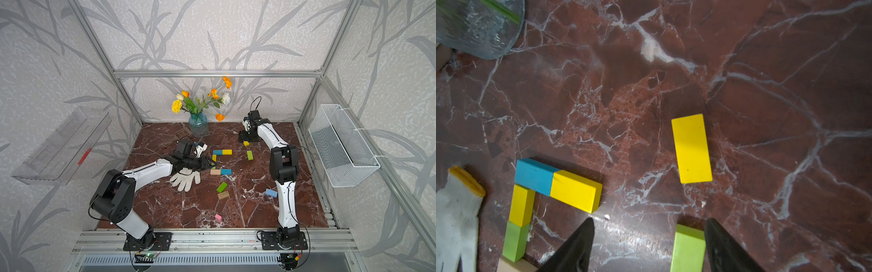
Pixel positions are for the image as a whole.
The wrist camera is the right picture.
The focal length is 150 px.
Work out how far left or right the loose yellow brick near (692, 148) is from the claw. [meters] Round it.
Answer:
The arm's lateral step to align the jaws with the loose yellow brick near (692, 148) is 0.04 m to the right.
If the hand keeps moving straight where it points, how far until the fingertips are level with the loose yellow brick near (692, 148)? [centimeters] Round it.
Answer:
Along where the gripper points, the separation between its tips and the loose yellow brick near (692, 148) is 7 cm.
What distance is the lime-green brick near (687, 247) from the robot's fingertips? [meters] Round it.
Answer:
Straight-line range from the fingertips to the lime-green brick near (687, 247): 0.09 m.
